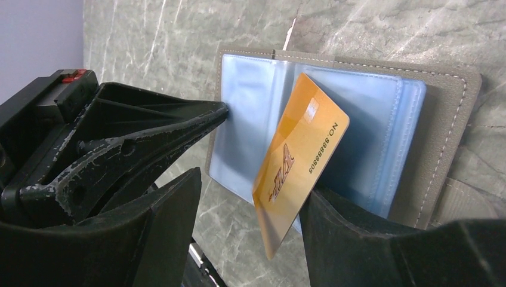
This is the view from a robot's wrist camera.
Tell me the sideways offset of the orange card at 301,155 relative to the end effector. Reply in plain English. Answer: Laterally, the orange card at 301,155 lies away from the gripper tips by 2.6 cm to the right.
